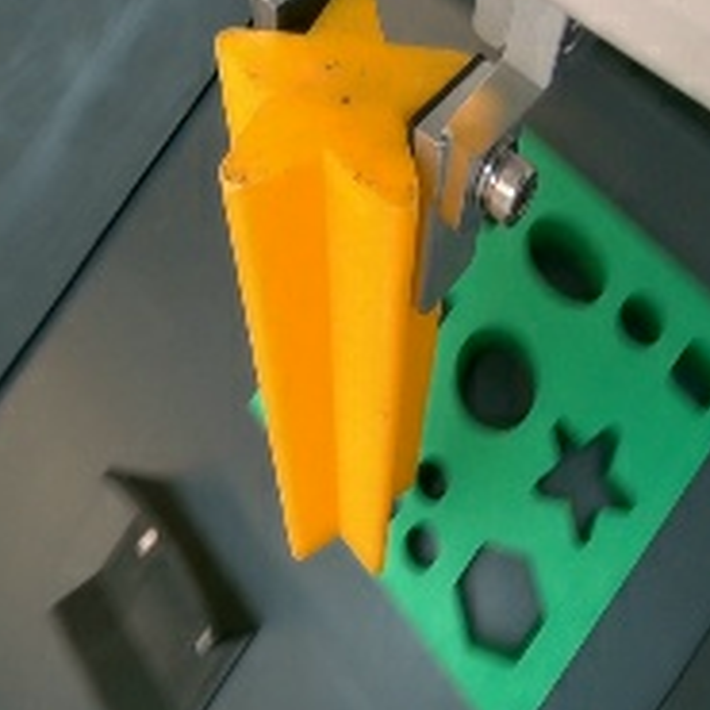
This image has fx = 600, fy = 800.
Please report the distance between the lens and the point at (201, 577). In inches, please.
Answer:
Approx. 16.3in.
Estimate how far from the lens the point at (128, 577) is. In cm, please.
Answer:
Approx. 46.8cm.
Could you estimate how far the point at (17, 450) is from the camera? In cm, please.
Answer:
Approx. 52.1cm.
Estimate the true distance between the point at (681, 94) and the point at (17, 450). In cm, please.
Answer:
Approx. 58.0cm.
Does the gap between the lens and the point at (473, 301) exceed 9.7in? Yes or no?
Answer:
Yes.
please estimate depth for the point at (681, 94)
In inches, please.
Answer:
Approx. 17.0in.
